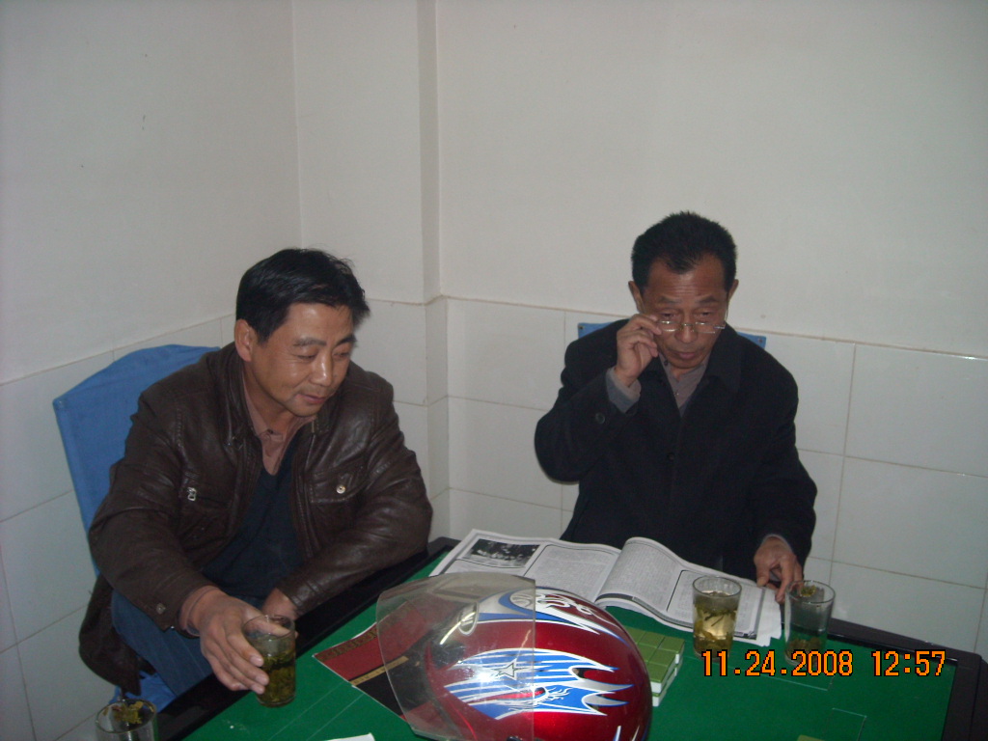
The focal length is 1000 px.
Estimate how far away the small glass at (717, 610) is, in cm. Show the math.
Endpoints: (715, 575), (715, 655)
Real size ≈ 12.1 cm
Size in pixels = 655 − 575 = 80 px
Depth = focal length × real size ÷ size in pixels = 1000 × 12.1 ÷ 80 = 151.2 cm
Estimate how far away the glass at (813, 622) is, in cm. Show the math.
Endpoints: (810, 580), (793, 665)
Real size ≈ 13.0 cm
Size in pixels = √((810 − 793)² + (665 − 580)²) = 87 px
Depth = focal length × real size ÷ size in pixels = 1000 × 13.0 ÷ 87 = 149.4 cm
